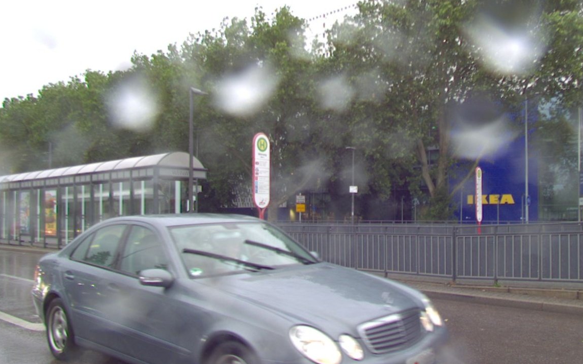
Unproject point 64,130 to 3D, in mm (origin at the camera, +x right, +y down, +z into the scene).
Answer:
(-29305, -6417, 69206)

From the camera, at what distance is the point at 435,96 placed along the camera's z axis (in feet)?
98.9

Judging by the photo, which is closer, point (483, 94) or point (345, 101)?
point (483, 94)

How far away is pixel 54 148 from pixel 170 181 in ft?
167

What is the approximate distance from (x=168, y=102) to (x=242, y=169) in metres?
9.29

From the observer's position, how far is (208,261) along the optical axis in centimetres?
535

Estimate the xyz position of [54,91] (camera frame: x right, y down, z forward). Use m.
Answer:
(-28.86, -10.71, 65.60)

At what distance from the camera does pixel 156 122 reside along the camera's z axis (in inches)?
1695

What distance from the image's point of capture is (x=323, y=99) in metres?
34.9

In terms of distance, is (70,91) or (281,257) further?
(70,91)

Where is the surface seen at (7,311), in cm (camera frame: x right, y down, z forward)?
(-432, 193, 810)

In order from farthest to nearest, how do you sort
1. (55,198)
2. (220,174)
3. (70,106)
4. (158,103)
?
1. (70,106)
2. (220,174)
3. (158,103)
4. (55,198)

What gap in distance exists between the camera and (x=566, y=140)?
34.2 metres

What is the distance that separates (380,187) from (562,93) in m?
23.3

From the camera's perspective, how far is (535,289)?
718 centimetres

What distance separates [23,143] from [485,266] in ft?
222

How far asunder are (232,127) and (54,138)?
2834 cm

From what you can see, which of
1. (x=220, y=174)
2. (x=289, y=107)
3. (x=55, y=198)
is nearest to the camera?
(x=55, y=198)

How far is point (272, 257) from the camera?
5.05m

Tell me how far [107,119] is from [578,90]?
147 ft

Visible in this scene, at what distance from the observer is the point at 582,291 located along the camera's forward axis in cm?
676

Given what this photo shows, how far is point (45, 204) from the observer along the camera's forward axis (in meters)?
21.0

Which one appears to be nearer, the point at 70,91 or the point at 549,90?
the point at 549,90
